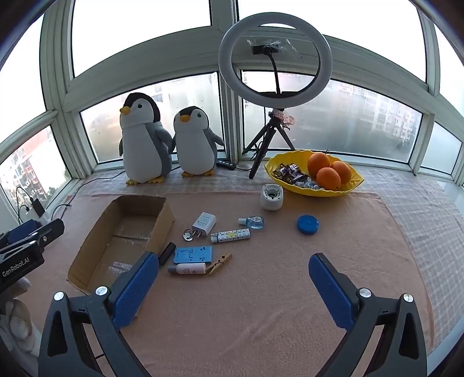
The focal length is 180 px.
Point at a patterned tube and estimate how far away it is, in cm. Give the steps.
Location: (230, 235)
Opposite edges: (210, 238), (250, 233)
Size in pixels = √((250 - 210)² + (238 - 233)²) = 40 px
Physical size ≈ 8.4 cm
Depth = focal length × physical size / size in pixels = 180 × 8.4 / 40 = 37.8 cm
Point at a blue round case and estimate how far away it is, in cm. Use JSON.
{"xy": [307, 224], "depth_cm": 36.9}
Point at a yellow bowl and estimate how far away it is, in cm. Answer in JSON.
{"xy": [273, 167], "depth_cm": 51.2}
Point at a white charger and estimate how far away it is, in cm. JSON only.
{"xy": [204, 222], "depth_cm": 37.9}
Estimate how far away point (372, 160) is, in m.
0.58
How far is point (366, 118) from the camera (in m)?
0.49
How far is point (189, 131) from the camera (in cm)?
47.3
